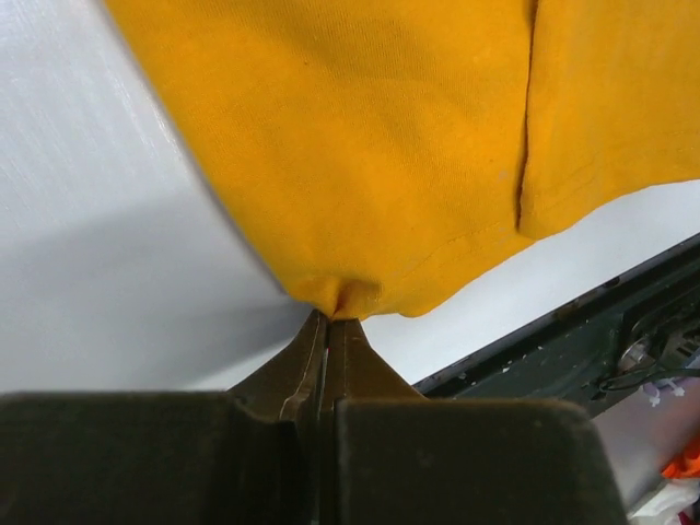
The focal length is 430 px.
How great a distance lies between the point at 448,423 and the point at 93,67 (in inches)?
3.81

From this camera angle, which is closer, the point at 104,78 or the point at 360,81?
the point at 104,78

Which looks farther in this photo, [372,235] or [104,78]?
[372,235]

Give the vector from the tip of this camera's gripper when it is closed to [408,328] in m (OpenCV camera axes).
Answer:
(0.029, 0.006, 0.028)

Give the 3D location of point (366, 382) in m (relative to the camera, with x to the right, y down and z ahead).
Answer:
(0.003, 0.023, 0.085)

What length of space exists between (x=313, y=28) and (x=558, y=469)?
0.327 ft

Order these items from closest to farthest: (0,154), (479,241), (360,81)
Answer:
(0,154) < (360,81) < (479,241)

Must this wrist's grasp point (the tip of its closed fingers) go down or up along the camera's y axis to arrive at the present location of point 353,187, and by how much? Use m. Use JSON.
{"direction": "up", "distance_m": 0.042}

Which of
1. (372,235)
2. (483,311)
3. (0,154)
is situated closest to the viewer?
(0,154)

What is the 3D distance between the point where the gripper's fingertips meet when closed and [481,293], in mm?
75

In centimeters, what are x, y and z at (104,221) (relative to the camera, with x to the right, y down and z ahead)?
(-6.0, -1.1, 10.3)

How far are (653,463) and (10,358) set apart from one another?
26.30 inches

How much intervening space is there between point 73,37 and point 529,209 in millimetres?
135

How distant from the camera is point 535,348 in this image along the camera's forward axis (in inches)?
9.56

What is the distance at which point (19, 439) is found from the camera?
32 millimetres

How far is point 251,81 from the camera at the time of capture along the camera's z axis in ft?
0.325

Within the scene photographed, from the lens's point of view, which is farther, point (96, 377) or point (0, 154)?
point (96, 377)

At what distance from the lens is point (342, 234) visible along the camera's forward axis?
12.8 cm

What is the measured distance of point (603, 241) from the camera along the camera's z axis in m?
0.213

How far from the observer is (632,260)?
239 millimetres

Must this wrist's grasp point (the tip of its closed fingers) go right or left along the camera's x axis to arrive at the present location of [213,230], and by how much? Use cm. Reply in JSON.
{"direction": "left", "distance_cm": 3.2}

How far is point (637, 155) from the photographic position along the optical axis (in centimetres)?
16.7

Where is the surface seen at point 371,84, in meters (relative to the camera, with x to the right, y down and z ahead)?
(0.005, -0.048, 0.111)

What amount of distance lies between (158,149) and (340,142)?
0.046 metres

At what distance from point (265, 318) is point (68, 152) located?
0.072 m

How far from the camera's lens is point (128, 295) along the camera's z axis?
115mm

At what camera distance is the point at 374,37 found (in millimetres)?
104
